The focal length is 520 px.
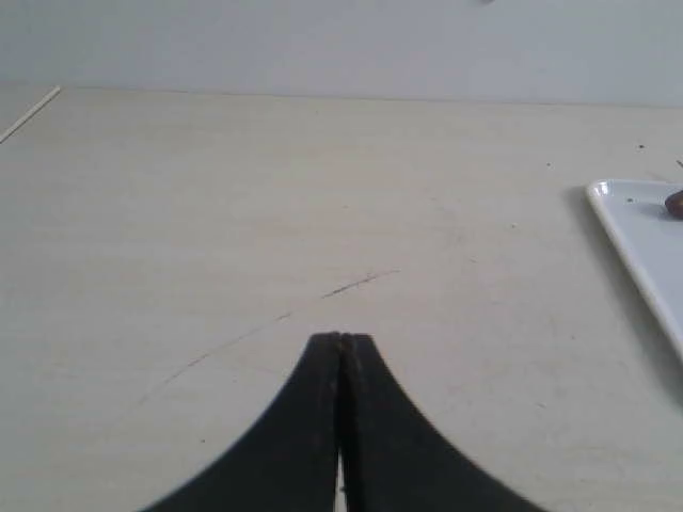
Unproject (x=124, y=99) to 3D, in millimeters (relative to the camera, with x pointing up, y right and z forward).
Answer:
(174, -282, 694)

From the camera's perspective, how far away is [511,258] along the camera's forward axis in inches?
16.59

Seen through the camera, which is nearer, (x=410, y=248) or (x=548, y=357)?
(x=548, y=357)

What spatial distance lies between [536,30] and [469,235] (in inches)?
13.06

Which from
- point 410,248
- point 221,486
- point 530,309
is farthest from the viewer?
point 410,248

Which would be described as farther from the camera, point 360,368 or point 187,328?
point 187,328

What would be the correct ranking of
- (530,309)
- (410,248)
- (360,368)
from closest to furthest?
(360,368) → (530,309) → (410,248)

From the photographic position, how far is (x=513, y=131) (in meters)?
0.605

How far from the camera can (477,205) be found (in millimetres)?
484

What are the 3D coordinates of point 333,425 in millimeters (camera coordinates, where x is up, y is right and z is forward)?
(-33, -1, 90)

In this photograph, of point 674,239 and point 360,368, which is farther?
point 674,239

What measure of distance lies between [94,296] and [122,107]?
1.188ft

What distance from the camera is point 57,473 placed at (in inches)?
11.14

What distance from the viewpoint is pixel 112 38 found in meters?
0.656

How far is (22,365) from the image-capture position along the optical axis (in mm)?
342

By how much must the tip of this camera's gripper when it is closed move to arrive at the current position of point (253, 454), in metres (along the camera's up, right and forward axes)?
(0.001, -0.013, -0.047)

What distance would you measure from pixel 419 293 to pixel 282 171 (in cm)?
22.0

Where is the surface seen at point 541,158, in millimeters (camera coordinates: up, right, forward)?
(78, 211, 553)

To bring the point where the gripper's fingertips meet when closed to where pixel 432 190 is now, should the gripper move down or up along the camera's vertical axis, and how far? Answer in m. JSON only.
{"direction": "up", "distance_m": 0.073}

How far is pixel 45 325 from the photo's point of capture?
36.9 centimetres

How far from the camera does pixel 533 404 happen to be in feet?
1.026

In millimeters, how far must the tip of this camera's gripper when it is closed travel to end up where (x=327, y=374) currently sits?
25

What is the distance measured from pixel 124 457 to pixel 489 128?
50.0 cm

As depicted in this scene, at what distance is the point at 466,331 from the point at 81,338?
0.262 m

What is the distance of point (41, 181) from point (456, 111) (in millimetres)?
471

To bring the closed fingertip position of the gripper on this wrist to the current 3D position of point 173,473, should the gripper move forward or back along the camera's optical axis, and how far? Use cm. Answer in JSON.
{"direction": "forward", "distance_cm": 16.2}

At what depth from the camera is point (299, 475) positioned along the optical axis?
67 millimetres
